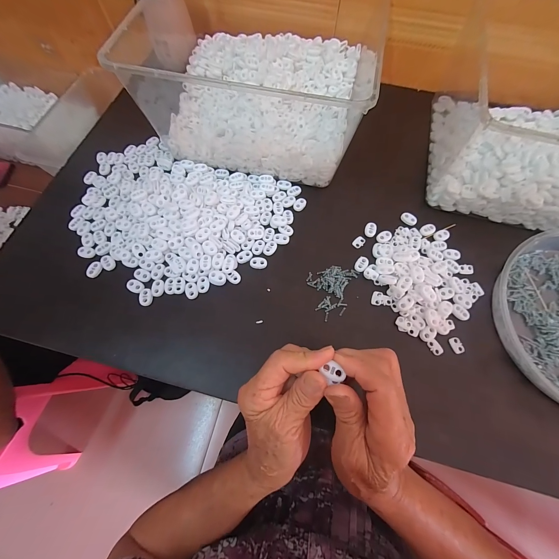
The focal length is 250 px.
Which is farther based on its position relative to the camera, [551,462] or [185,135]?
[185,135]

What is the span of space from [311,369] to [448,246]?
285 millimetres

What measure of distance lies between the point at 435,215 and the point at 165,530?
0.498m

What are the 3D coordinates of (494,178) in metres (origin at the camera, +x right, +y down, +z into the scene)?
(0.285, -0.134, 0.333)

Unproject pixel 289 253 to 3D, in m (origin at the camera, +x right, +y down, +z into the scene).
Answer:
(0.014, -0.036, 0.346)

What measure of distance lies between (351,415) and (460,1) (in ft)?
1.883

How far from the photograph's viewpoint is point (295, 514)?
0.274 m

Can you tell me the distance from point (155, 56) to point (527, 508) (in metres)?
1.637

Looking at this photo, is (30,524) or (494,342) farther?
(30,524)

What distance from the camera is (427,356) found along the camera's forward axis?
0.301 meters

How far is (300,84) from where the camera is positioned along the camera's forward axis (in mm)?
399

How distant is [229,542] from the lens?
0.771 feet

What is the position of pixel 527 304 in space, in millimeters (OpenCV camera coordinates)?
(315, 31, 319)

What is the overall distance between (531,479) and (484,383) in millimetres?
98

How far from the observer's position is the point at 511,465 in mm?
268

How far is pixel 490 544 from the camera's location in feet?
0.752

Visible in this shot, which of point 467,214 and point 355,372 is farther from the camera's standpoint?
point 467,214

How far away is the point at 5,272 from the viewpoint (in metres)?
0.350

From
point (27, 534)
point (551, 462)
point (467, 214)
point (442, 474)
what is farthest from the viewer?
point (27, 534)

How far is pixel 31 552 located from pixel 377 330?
218.4 cm

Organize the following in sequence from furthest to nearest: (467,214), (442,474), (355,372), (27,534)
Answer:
(27,534) → (442,474) → (467,214) → (355,372)

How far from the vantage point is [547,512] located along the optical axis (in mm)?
818

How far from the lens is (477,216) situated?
0.369 meters
